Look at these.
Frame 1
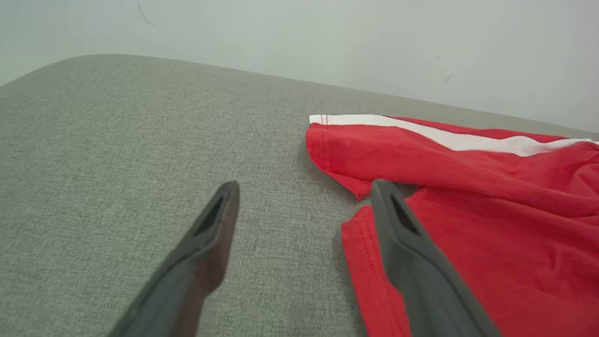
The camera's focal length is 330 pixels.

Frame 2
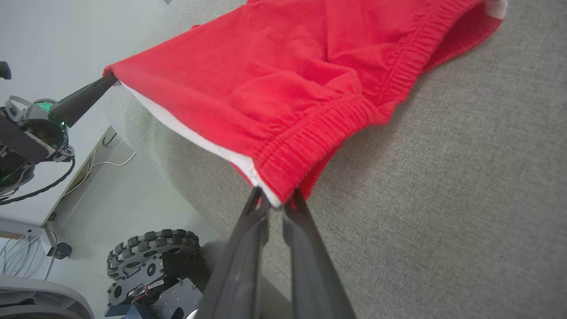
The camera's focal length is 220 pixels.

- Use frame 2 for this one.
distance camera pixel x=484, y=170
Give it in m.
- 0.104 m
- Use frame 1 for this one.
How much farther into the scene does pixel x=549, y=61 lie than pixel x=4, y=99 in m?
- 0.293 m
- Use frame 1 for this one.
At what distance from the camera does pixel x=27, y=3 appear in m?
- 0.544 m
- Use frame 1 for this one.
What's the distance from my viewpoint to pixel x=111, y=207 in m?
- 0.205 m
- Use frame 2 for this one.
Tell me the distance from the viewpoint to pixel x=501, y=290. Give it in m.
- 0.092 m
